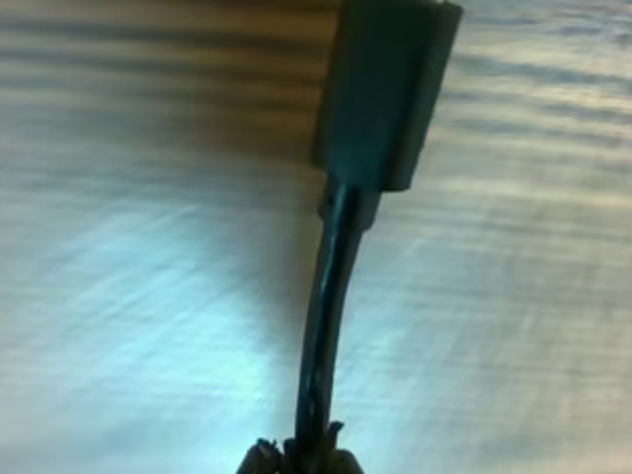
- Could you estimate how far the charger at 384,75 is from the camera, in centimeters?
= 7.6
- Estimate the distance between the camera and the surface at 506,354. Use centimeters.
= 11.6
- how far between the surface at 251,45 and the charger at 384,75
Use centimeters.
= 2.2
- Can you see whether the surface at 626,177 or the surface at 336,472 is farther from the camera?
= surface at 626,177
- The surface at 251,45 or the surface at 506,334: which one is farther away from the camera?
= surface at 506,334
- From this vantage point, how far off is the surface at 169,354, in centimeters?
= 11.2
- What's the camera's distance to the surface at 15,185, in centimeters?
= 9.5
